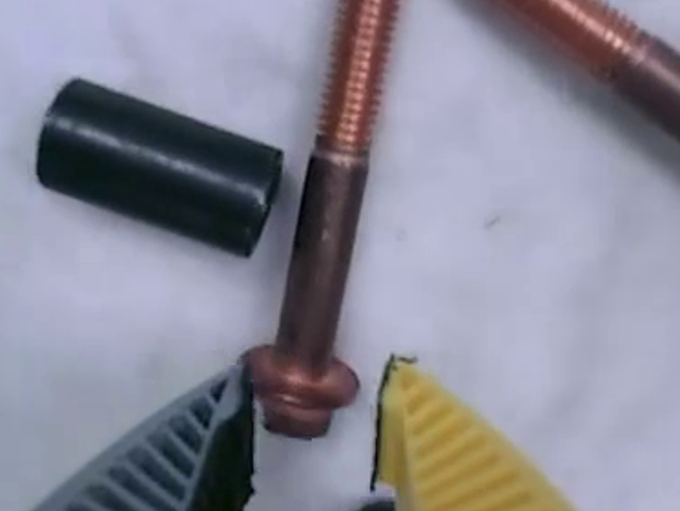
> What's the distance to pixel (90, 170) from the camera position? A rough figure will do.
12cm
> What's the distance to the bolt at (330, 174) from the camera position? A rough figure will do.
13cm
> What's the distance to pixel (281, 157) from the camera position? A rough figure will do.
13cm
